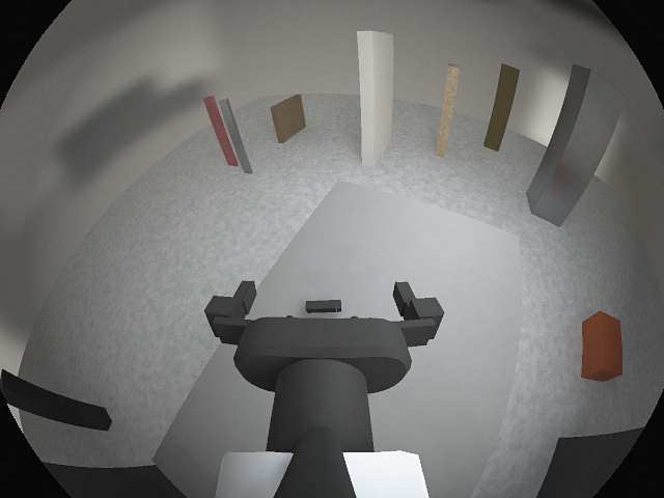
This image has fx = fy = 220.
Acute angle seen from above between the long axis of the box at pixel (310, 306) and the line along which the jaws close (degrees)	1°
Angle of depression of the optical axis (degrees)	52°
